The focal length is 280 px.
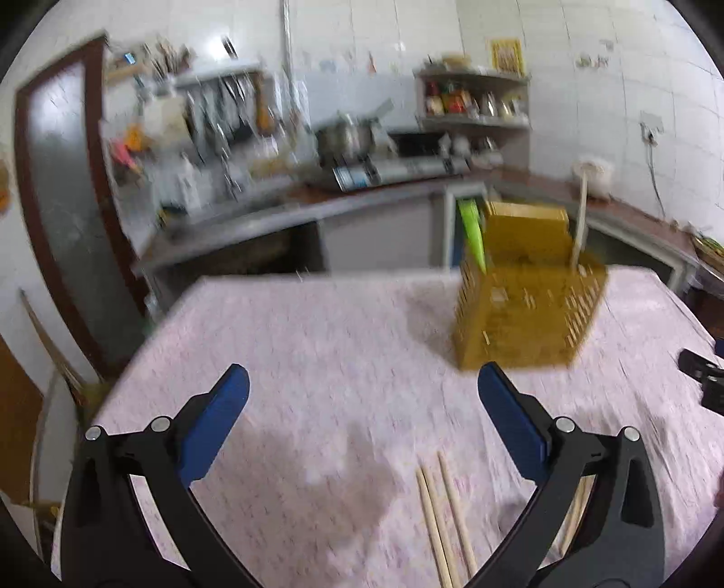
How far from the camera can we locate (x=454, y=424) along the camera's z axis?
23.2 centimetres

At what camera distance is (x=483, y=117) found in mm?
1300

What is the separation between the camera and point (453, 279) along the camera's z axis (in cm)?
44.0

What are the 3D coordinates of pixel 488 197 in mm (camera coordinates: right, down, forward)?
(653, -461, 1271)

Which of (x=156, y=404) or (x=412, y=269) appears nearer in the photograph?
(x=156, y=404)

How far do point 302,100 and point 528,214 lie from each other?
131.2cm

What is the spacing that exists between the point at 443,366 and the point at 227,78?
133.8cm

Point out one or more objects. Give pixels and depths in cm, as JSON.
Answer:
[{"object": "green utensil", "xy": [471, 231], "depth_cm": 26.5}, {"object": "yellow slotted utensil holder", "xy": [527, 307], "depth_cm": 23.0}, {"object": "sink", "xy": [217, 213], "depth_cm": 98.9}]

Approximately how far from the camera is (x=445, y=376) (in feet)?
0.922

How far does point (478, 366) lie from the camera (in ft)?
0.913

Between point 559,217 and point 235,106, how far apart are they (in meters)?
1.269

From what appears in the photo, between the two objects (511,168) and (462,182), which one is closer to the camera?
(462,182)

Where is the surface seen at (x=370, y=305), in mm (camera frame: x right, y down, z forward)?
(14, 24, 398)

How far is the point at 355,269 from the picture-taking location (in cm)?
111.5

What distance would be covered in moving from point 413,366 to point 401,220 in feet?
3.031

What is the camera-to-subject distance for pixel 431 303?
0.391 metres

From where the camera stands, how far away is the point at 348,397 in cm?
26.8

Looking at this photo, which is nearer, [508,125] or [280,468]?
[280,468]
